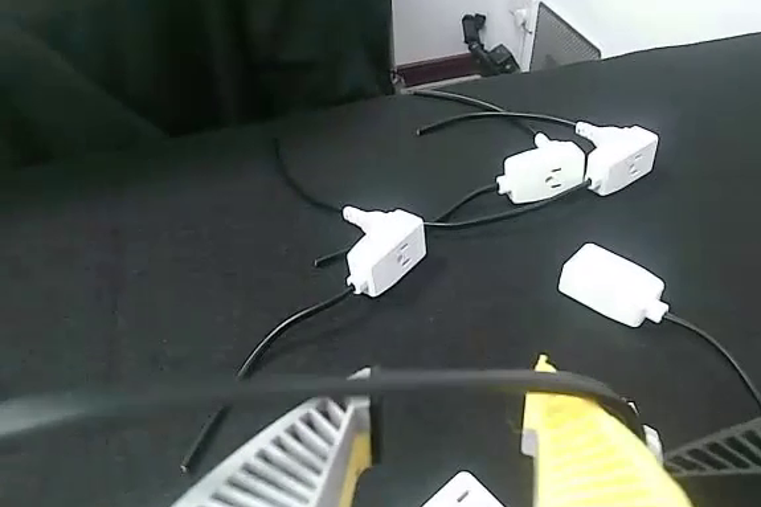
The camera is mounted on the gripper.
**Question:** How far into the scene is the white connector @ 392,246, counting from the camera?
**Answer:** 32.7 centimetres.

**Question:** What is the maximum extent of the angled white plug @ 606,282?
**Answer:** 5.7 centimetres.

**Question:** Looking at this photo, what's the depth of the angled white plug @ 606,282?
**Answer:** 31.4 centimetres.

